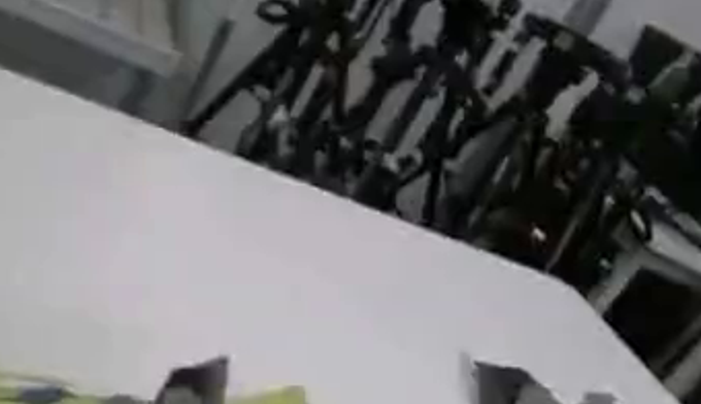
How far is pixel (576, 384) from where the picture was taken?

It's about 63.4 cm away.

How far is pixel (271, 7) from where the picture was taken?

It's about 138.1 cm away.

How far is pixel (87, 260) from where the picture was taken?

It's about 39.9 cm away.

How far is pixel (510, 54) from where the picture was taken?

It's about 162.4 cm away.

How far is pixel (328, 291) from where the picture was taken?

It's about 53.3 cm away.

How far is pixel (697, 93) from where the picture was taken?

It's about 179.9 cm away.

